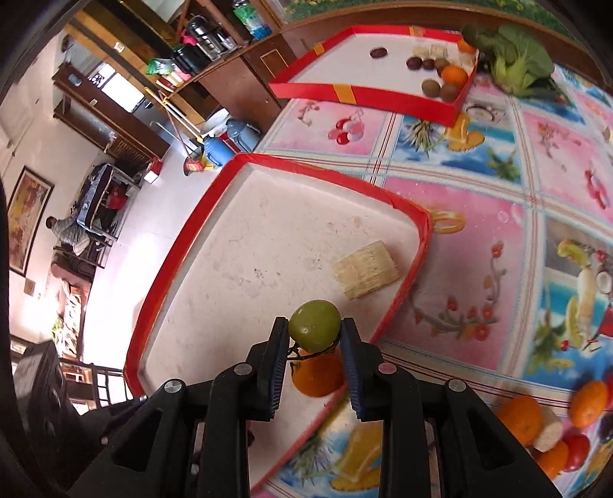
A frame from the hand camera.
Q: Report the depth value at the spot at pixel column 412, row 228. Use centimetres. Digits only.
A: 15.7
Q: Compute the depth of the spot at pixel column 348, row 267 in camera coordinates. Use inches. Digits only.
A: 5.8
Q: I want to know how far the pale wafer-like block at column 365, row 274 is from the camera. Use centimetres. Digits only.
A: 14.4
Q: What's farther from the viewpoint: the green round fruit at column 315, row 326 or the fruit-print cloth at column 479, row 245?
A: fruit-print cloth
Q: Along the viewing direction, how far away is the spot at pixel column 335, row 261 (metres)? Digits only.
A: 0.175
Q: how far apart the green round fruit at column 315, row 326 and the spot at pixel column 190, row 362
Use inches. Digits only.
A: 6.3
